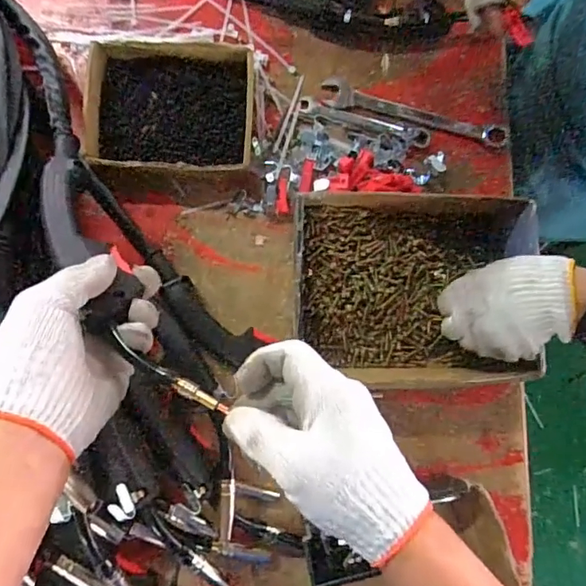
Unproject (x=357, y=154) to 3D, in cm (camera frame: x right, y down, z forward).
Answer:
(7.2, -15.5, 56.8)

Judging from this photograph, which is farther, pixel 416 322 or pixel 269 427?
pixel 416 322

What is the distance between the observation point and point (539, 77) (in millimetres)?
630

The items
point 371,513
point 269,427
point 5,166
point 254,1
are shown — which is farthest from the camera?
point 254,1

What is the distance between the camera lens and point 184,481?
468mm

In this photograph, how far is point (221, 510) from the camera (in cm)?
47.1

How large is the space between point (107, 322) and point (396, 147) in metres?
0.380

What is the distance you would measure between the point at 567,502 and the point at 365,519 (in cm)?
139.6

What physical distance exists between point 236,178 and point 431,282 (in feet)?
0.798

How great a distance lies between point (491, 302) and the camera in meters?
0.462

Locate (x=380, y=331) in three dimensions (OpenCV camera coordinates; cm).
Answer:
(9.5, 4.2, 55.0)

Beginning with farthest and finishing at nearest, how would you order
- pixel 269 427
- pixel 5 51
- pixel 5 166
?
pixel 5 51 > pixel 5 166 > pixel 269 427

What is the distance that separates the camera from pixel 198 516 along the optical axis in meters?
0.467

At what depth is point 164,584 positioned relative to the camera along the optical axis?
518 millimetres

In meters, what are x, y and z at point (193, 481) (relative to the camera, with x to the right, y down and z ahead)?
(-0.093, 0.176, 0.473)

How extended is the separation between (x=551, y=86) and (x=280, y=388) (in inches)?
21.07

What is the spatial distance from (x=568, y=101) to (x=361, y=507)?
56.4cm

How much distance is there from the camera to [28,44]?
1.726ft

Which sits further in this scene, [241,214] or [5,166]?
[241,214]

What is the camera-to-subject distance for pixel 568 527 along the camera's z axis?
1415 millimetres

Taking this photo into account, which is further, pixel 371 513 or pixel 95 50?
pixel 95 50

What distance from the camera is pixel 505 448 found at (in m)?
0.560

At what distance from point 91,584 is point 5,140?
1.349ft
